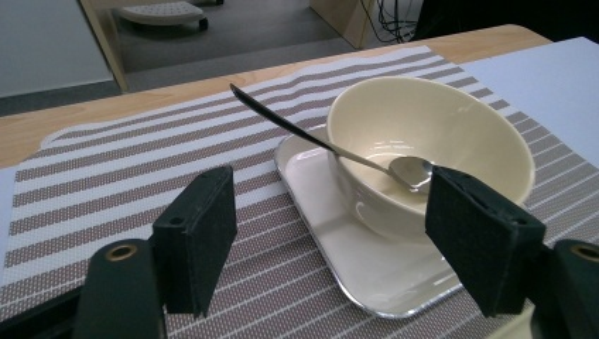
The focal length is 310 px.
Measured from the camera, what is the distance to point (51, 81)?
109.3 centimetres

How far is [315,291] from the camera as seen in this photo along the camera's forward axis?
0.184 metres

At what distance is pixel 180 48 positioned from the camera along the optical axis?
1.470m

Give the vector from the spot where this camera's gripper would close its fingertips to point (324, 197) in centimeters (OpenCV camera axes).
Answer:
(0.8, 1.3, 11.6)

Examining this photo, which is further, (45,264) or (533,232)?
(45,264)

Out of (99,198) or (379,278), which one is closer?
(379,278)

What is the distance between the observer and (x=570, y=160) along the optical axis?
0.913 ft

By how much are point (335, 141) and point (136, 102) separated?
0.768ft

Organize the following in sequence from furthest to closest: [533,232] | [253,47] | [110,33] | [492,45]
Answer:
[253,47], [110,33], [492,45], [533,232]

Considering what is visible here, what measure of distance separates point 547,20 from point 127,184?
1.344 meters

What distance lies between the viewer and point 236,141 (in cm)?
26.1

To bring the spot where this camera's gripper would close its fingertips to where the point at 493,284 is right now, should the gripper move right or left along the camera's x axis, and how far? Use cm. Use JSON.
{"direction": "right", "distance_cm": 3.5}

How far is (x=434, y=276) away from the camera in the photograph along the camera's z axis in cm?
19.4

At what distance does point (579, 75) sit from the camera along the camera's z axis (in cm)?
38.3

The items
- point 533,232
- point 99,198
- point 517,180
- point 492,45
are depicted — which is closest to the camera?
point 533,232

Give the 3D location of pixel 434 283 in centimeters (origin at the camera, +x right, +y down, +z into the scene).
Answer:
(8.4, 7.1, 19.1)

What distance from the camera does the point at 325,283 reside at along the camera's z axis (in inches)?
7.40

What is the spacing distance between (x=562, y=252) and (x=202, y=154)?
232 millimetres

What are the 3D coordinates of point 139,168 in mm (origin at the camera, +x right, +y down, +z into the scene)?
(-124, -1, 235)

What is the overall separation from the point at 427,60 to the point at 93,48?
116.4cm

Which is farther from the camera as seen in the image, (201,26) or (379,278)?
(201,26)

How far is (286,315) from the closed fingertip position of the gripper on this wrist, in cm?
9.9

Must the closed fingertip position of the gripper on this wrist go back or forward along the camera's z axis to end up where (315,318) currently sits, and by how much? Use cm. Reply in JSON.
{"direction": "forward", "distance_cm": 6.0}

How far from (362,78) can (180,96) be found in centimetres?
19.7

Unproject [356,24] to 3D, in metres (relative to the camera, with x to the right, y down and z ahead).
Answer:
(0.292, -0.750, 1.581)

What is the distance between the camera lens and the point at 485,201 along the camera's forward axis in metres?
0.076

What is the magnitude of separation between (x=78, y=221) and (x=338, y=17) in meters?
1.754
